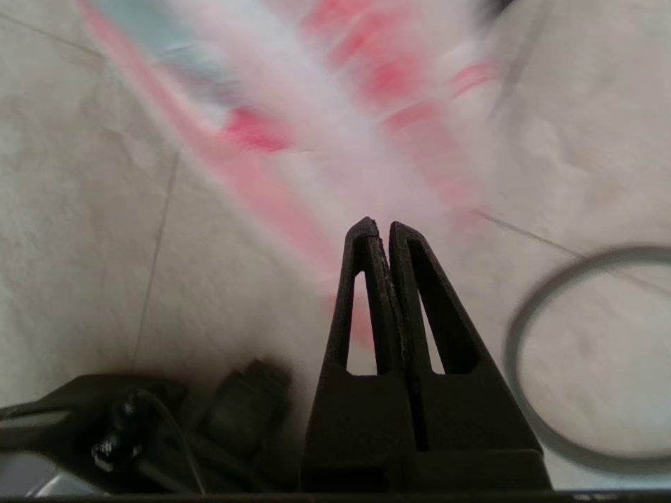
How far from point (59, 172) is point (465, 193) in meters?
0.488

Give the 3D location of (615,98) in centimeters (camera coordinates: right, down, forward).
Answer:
(24.3, -13.3, 38.0)

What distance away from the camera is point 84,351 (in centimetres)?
65.0

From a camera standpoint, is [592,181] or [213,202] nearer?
[592,181]

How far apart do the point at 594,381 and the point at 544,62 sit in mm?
326

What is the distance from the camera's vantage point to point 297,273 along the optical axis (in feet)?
1.701

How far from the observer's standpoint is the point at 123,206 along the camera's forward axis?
1.827 ft

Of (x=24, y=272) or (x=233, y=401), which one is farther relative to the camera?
(x=24, y=272)

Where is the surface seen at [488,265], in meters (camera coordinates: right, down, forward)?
(0.157, 0.015, 0.458)

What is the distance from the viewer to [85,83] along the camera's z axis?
1.713 ft

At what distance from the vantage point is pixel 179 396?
0.562 metres

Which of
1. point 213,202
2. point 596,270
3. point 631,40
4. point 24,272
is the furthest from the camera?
point 24,272

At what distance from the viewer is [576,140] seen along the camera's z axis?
40.0cm

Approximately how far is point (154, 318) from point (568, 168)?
1.695ft

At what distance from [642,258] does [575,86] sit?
0.571ft

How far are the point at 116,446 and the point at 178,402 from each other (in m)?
0.194

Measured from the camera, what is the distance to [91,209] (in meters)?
0.572

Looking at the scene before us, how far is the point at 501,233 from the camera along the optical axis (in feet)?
1.459

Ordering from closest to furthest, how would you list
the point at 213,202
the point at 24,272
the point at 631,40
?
the point at 631,40
the point at 213,202
the point at 24,272

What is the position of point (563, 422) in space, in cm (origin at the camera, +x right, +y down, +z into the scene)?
(25.2, 19.0, 48.8)

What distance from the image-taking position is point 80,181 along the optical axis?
0.564 meters

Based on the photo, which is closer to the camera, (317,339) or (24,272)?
(317,339)

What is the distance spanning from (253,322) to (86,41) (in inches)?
14.48
